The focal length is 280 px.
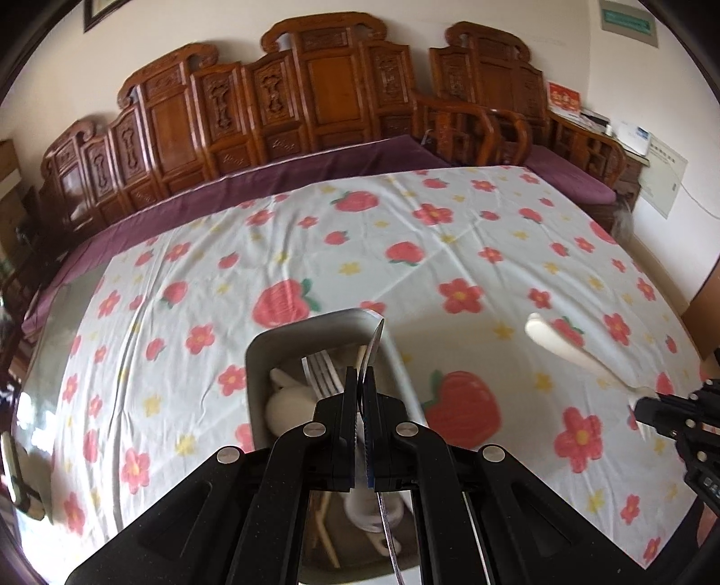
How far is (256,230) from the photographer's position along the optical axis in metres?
0.436

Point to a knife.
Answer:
(374, 346)

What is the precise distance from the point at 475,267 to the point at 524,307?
0.085 metres

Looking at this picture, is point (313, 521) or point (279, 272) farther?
point (279, 272)

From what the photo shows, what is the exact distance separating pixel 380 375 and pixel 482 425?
0.354ft

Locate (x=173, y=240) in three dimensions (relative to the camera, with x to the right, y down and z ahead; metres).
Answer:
(-0.381, -0.136, 0.462)

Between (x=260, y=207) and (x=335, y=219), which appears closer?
(x=335, y=219)

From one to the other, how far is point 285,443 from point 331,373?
15.1cm

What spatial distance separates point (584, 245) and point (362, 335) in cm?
43.4

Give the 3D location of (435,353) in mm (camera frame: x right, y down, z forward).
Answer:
(76, 47, 267)

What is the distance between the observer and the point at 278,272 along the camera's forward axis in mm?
361

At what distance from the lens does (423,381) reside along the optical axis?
249 millimetres

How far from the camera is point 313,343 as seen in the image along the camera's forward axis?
25.9cm

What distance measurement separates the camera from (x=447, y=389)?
0.241m

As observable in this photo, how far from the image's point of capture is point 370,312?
0.236 m

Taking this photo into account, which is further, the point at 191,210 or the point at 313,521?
the point at 191,210

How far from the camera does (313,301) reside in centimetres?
32.2

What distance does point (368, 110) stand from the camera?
0.941 meters
